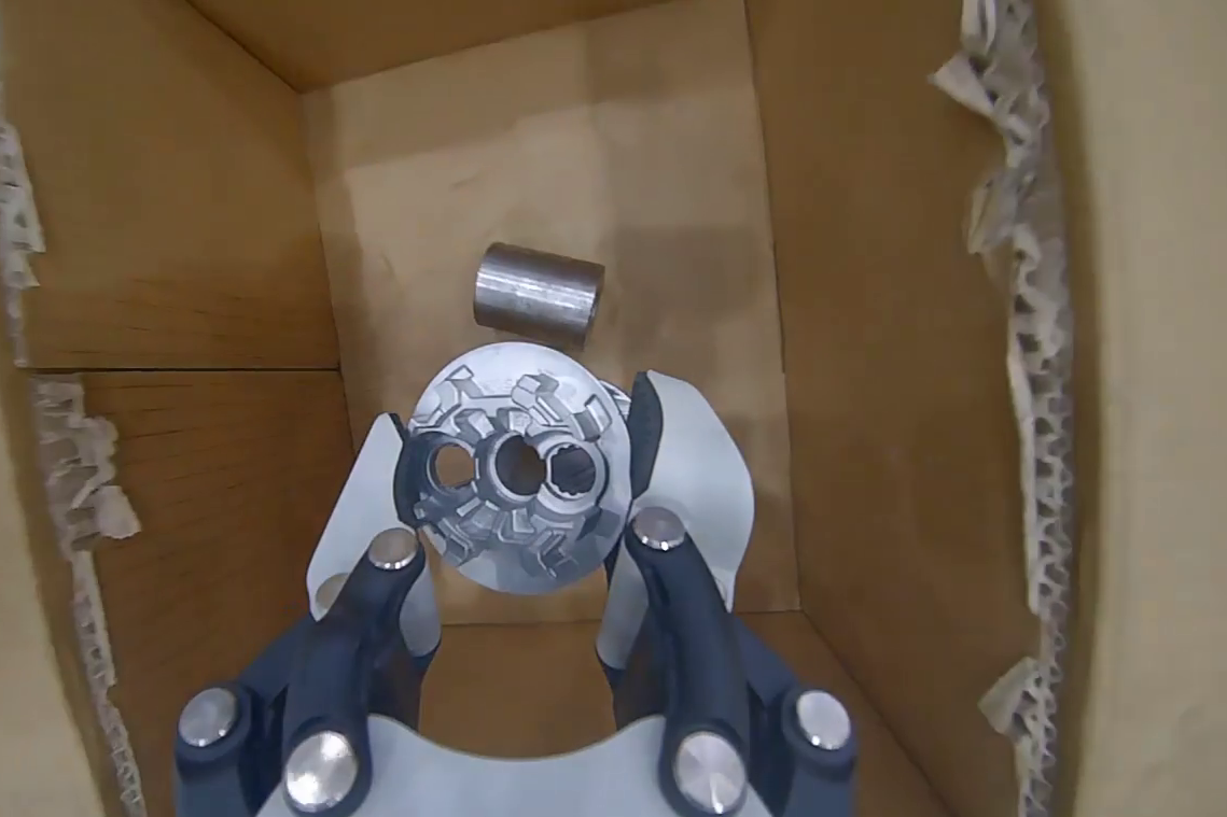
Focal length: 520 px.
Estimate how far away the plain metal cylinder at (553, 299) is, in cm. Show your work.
True span ≈ 5.1 cm
Opposite edges: (476, 280), (597, 310)
Apparent span = √((597 - 476)² + (310 - 280)²) = 125 px
Depth = focal length · true span / apparent span = 520 · 5.1 / 125 = 21.2 cm
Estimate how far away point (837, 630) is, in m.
0.206
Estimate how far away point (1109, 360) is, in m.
0.079
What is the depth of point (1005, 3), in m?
0.083
